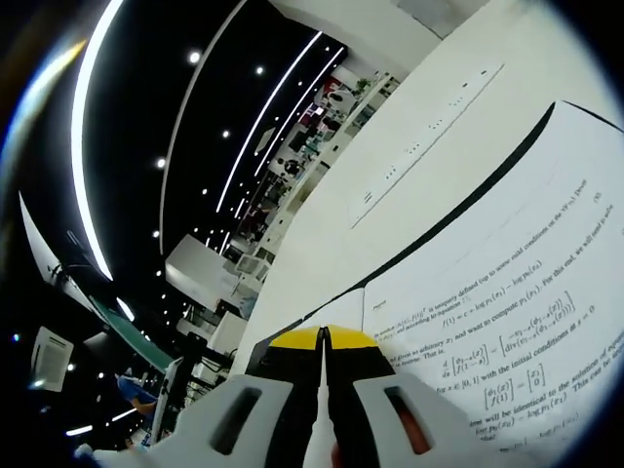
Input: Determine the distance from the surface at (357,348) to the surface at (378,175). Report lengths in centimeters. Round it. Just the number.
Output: 23
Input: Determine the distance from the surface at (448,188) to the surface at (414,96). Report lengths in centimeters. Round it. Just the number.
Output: 33
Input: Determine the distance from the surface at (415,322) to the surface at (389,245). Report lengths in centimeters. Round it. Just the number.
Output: 8
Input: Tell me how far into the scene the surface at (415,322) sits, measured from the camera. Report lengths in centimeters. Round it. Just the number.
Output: 8
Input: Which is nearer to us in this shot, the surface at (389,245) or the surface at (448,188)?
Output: surface at (448,188)
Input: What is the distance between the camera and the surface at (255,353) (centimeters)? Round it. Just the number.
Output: 29
